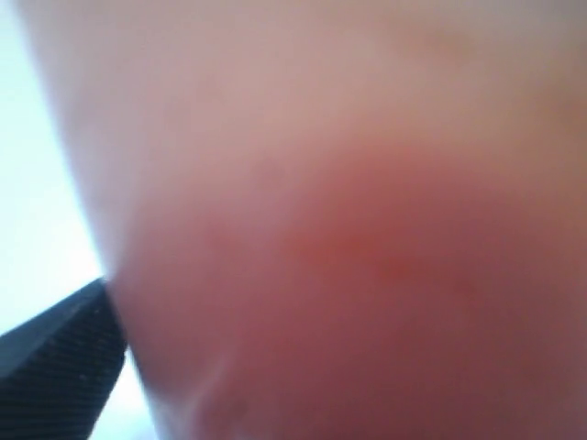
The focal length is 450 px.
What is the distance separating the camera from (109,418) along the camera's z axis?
134mm

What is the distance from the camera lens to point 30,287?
0.162 m

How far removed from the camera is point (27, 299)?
6.26 inches

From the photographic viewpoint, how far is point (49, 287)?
0.163 metres

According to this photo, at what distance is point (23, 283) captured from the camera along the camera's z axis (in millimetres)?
163
